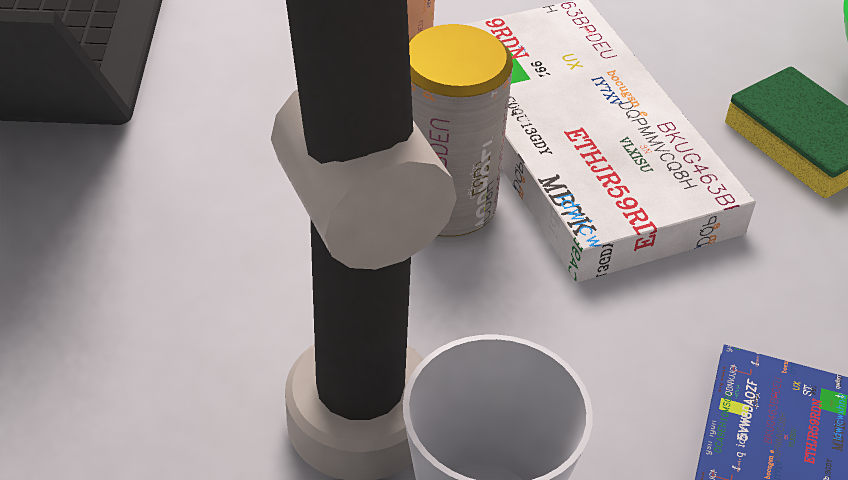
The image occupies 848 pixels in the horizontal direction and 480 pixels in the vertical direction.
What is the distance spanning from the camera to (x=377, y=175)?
0.52 metres

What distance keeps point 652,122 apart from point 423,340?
0.23m

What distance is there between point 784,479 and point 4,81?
1.670 ft

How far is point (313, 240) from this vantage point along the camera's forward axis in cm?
58.0

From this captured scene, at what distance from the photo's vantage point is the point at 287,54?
92.1 cm

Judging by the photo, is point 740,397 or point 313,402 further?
point 740,397

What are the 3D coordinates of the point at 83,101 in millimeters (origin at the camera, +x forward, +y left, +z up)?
(808, 218, 89)

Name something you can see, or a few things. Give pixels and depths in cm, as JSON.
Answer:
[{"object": "can", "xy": [463, 113], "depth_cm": 72.1}]

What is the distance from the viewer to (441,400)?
0.63 metres

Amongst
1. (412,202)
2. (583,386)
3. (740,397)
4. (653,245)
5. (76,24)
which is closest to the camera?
(412,202)

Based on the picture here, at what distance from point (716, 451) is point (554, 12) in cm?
37.3

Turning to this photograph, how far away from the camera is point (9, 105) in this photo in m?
0.82

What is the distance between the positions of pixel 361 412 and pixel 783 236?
1.055 ft

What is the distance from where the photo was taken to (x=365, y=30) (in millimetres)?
474

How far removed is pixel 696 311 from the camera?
76.3 cm

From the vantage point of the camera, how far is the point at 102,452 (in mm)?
676

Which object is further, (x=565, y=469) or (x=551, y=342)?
(x=551, y=342)

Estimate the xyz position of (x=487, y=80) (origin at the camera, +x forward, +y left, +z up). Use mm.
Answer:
(715, -36, 90)
